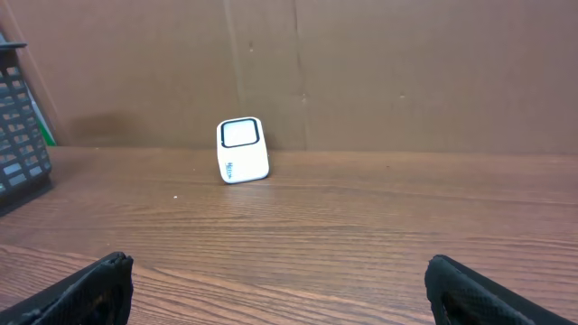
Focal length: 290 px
Looking at this photo, what's the depth of the spot at column 368, row 95 in inches? Return JSON. Answer: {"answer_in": 22.6}
Give the depth of the spot at column 468, row 171 relative to the camera. I need it in inches. Return JSON. Answer: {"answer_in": 19.7}
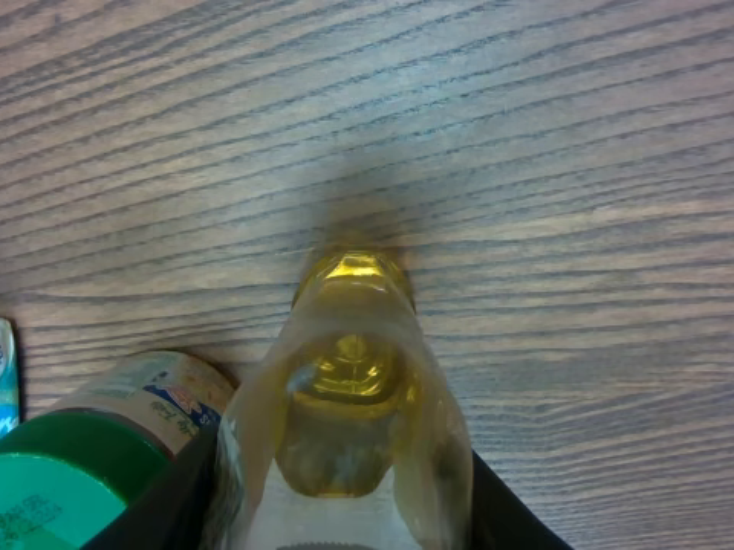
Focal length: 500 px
Looking at this photo, what's the depth of the spot at column 545, row 55 in inches? Return JSON. Answer: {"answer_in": 6.9}
Give the depth of the spot at column 16, row 378 relative to the camera. I need it in inches. Return JSON. Answer: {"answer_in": 7.8}
